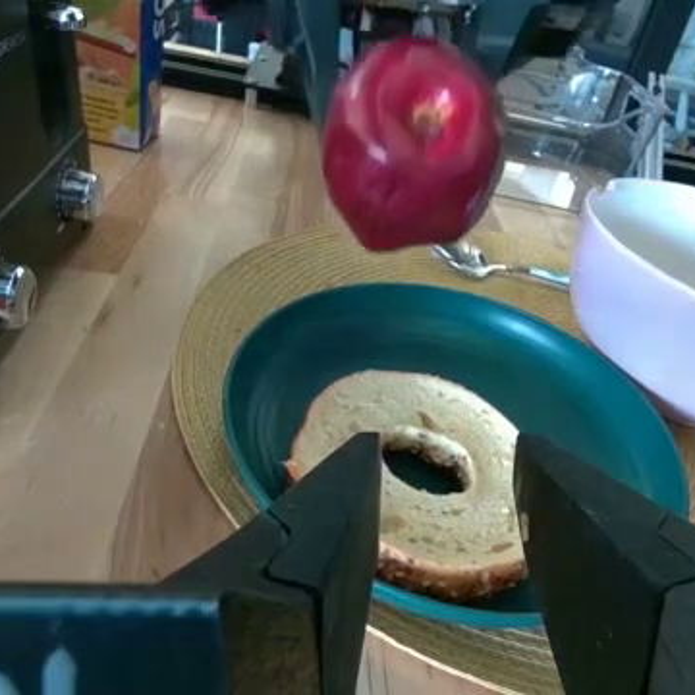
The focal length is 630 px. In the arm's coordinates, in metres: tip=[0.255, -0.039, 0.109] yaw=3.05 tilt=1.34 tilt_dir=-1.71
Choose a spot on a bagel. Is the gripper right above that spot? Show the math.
Bagel: at (448, 533)
Where the gripper would land: below the image
Error right in the image ~ 0.027 m
Error up in the image ~ 0.069 m
Image right, in the arm's axes = (cos(yaw), sin(yaw)) = (cos(3.05), sin(3.05)) = (-0.996, 0.091)
Image up, in the arm's axes = (-sin(yaw), cos(yaw)) = (-0.091, -0.996)
Move = error right * image right + error up * image up = 0.027 * (-0.996, 0.091) + 0.069 * (-0.091, -0.996) = (-0.033, -0.066) m
Target = tip + move = (0.255, -0.039) + (-0.033, -0.066) = (0.222, -0.105) m
Length of the move = sqrt((-0.033)**2 + (-0.066)**2) = 0.074 m
Lined up (within 0.02 m)? 0.074 >= 0.02, so no
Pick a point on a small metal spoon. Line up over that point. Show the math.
Small metal spoon: at (470, 269)
Where the gripper would land: below the image
Error right in the image ~ 0.060 m
Error up in the image ~ 0.317 m
Image right, in the arm's axes = (cos(yaw), sin(yaw)) = (cos(3.05), sin(3.05)) = (-0.996, 0.091)
Image up, in the arm's axes = (-sin(yaw), cos(yaw)) = (-0.091, -0.996)
Move = error right * image right + error up * image up = 0.060 * (-0.996, 0.091) + 0.317 * (-0.091, -0.996) = (-0.089, -0.310) m
Target = tip + move = (0.255, -0.039) + (-0.089, -0.310) = (0.166, -0.349) m
Length of the move = sqrt((-0.089)**2 + (-0.310)**2) = 0.323 m
Lined up before moving (within 0.02 m)? 0.323 >= 0.02, so no
